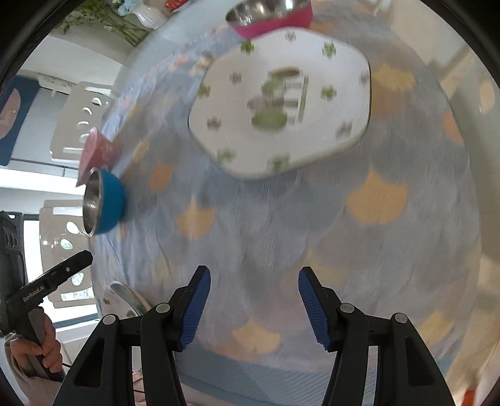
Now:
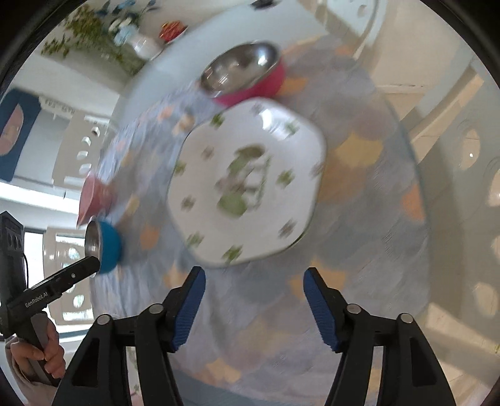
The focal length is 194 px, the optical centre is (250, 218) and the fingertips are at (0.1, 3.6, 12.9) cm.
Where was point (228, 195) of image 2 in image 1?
[263, 112]
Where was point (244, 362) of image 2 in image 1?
[287, 320]
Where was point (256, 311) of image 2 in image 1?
[306, 242]
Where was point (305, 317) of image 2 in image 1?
[368, 244]
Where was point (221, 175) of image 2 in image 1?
[252, 96]
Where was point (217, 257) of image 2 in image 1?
[259, 167]
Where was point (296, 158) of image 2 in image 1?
[340, 72]
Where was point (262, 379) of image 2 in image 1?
[309, 343]
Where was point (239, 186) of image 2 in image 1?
[276, 103]
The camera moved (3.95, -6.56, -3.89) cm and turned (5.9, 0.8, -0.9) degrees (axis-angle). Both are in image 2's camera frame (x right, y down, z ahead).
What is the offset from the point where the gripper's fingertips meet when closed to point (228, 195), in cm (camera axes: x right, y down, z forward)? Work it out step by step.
Same point in image 1: (263, 112)
Lens distortion: too large to triangulate
Estimated depth ≈ 23.1 cm
Right of the camera = (x - centre x) · depth / focal length = (228 - 250) · 23.1 / 194 = -2.6 cm
Down from the camera = (y - centre y) · depth / focal length = (195 - 218) · 23.1 / 194 = -2.7 cm
Offset = (right, down, depth) - fingertips = (-2.6, -2.7, 23.1) - (0.1, 3.6, 12.9) = (-2.7, -6.3, 10.2) cm
Between the fingers? no
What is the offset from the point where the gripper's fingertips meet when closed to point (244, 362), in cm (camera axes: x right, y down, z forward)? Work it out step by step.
Same point in image 1: (287, 320)
Lens distortion: too large to triangulate
Estimated depth ≈ 19.5 cm
Right of the camera ≈ -0.7 cm
Down from the camera ≈ 18.3 cm
Offset = (right, down, depth) - fingertips = (-0.7, 18.3, 19.5) - (0.1, 3.6, 12.9) = (-0.8, 14.7, 6.6) cm
Between the fingers? no
